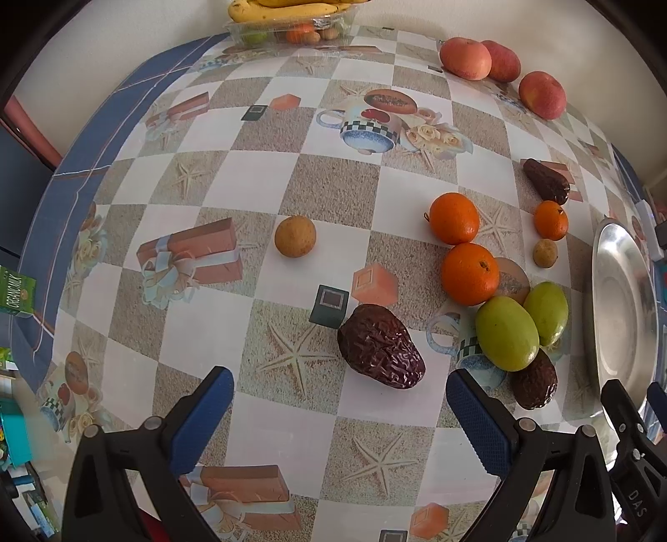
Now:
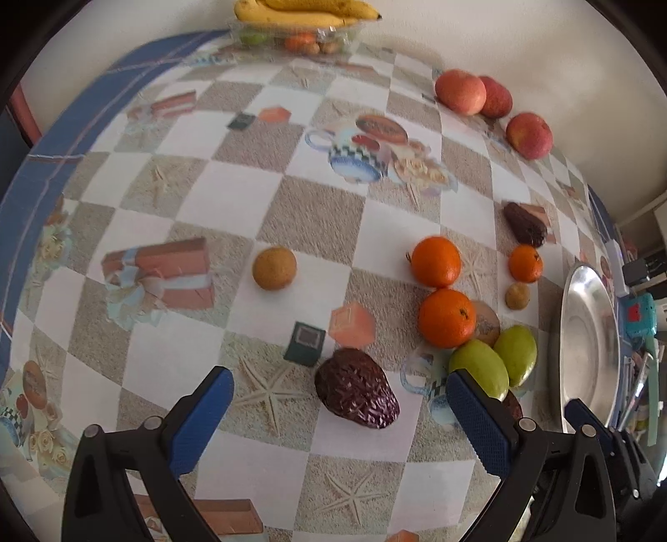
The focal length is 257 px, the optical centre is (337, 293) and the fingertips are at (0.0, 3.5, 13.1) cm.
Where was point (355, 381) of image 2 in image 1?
[374, 334]
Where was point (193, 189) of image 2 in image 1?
[216, 177]
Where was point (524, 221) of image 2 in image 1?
[545, 177]
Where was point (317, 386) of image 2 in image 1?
[340, 344]
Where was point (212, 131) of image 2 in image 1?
[228, 125]
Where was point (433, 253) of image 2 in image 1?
[448, 209]
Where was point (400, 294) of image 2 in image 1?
[421, 254]
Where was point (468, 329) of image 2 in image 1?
[491, 283]
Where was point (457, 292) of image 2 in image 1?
[477, 246]
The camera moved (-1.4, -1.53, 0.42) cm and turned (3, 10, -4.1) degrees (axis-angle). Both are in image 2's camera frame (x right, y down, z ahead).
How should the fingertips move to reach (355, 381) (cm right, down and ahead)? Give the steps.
Match in image 1: (374, 334)
Lens distortion: too large to triangulate
Depth ≈ 12.0 cm
Right of the camera ≈ 0.9 cm
Down from the camera ≈ 4.3 cm
From the fingertips = (right, down, depth) - fingertips = (0.9, 4.3, 12.0) - (0.0, 3.5, 13.1) = (0.9, 0.8, -1.1) cm
Between the fingers? yes
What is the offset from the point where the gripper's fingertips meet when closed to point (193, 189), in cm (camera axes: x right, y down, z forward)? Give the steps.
Match in image 1: (216, 177)
Lens distortion: too large to triangulate
Depth ≈ 15.9 cm
Right of the camera ≈ -10.8 cm
Down from the camera ≈ -7.9 cm
From the fingertips = (right, down, depth) - fingertips = (-10.8, -7.9, 15.9) - (0.0, 3.5, 13.1) = (-10.8, -11.4, 2.8) cm
Between the fingers? no
